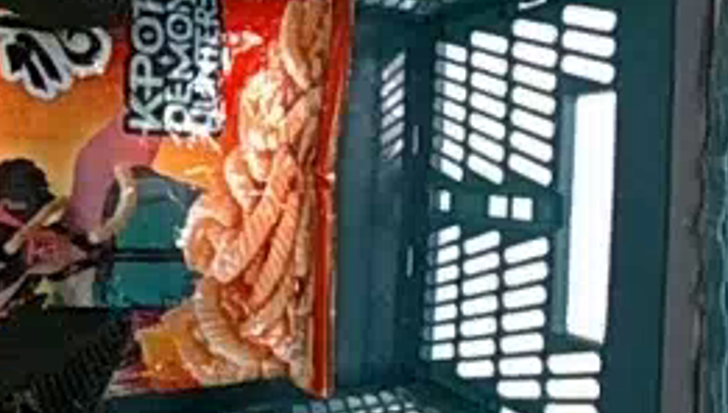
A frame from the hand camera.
* **range point (648, 71) to point (210, 272) (centimetres):** 15.9
* **viewer distance to point (313, 341) (centimetres):** 24.6
* **point (648, 71) camera distance (centimetres):** 19.3
* **point (645, 369) depth (from camera) (centimetres):** 19.6
* **shallower of point (210, 272) and point (313, 336):** point (210, 272)
* **point (670, 216) depth (from camera) (centimetres):** 18.7
* **point (202, 135) camera depth (centimetres):** 19.9
